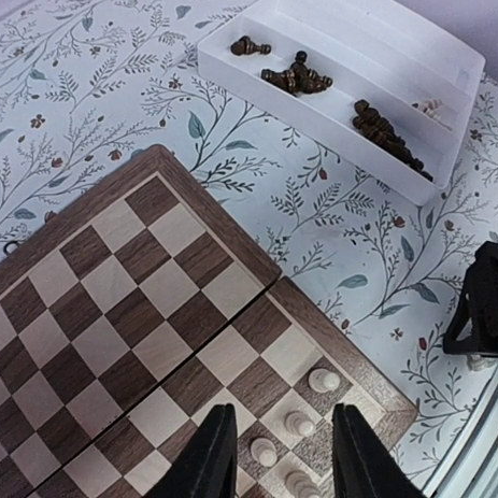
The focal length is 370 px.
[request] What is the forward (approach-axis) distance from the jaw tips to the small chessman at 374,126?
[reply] The forward distance from the fingertips along the gripper's axis to the small chessman at 374,126 is 28.5 centimetres.
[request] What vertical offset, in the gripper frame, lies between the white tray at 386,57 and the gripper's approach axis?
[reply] In the gripper frame, the vertical correction needed to align with the white tray at 386,57 is 10.9 centimetres up.
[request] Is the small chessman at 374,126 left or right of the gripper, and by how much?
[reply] Centering the tool tip on the small chessman at 374,126 calls for a sideways translation of 8.6 centimetres to the right.
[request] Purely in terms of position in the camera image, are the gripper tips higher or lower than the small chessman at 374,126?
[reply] The gripper tips are lower in the camera image.
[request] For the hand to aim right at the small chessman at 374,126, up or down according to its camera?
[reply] In the wrist camera frame, the gripper points at the small chessman at 374,126 by going up.
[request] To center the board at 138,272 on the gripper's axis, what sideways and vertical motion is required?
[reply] Aligning the claw with the board at 138,272 in the end effector's frame takes 9.9 centimetres to the left and 3.6 centimetres down.
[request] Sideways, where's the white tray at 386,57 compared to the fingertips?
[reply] The off-center distance of the white tray at 386,57 from the gripper centerline is 11.8 centimetres to the right.
